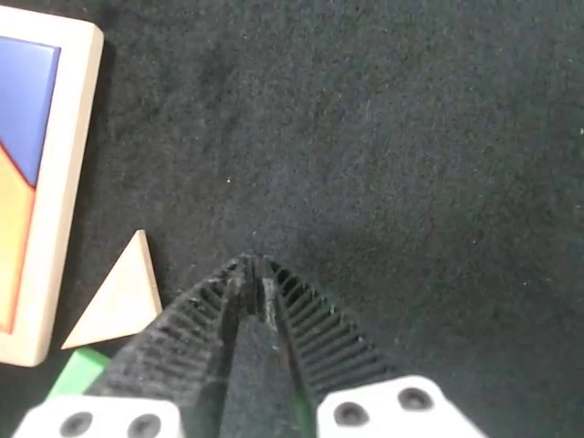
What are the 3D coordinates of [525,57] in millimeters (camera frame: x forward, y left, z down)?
(168, -96, -62)

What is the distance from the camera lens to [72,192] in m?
0.159

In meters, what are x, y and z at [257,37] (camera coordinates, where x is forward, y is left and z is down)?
(0.165, 0.012, -0.069)

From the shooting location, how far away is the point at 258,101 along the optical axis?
16.6cm

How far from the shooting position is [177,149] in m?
0.165

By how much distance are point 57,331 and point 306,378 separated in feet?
0.398

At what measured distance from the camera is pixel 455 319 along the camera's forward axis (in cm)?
16.8

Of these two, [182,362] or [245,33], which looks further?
[245,33]

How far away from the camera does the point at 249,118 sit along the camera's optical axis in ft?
0.543

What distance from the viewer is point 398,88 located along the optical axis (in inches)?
6.56

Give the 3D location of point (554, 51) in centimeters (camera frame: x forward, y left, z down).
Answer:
(16.8, -10.9, -6.5)

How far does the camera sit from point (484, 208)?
0.550 ft

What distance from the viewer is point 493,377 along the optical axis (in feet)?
0.551

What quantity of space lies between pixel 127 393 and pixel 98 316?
8.6cm

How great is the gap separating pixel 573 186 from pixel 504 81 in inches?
2.01

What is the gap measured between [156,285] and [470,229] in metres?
0.127

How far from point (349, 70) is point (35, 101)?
0.121 meters

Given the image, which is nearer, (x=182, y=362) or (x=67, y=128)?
(x=182, y=362)

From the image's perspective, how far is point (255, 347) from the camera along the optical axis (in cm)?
16.5

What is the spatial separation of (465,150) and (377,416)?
0.124 m
